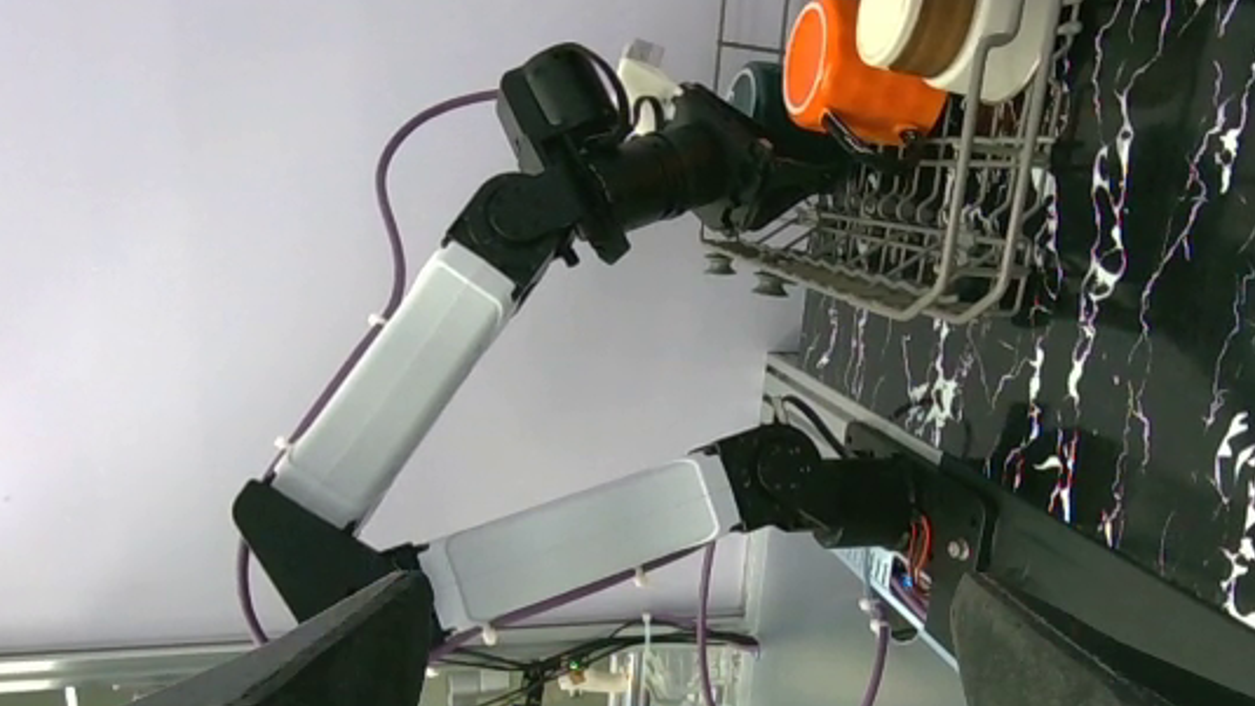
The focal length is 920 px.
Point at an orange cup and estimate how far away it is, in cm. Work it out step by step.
Position in the image: (887, 109)
Edge pixels: (794, 24), (901, 142)
Size in the image = sqrt((901 - 794)^2 + (142 - 24)^2) = 159 px
Physical size ≈ 10.5 cm
Depth = focal length * physical size / size in the image = 920 * 10.5 / 159 = 60.8 cm
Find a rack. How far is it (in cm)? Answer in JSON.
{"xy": [986, 195], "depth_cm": 56.6}
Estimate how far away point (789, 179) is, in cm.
65.6
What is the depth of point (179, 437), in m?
0.80
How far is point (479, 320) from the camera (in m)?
0.54
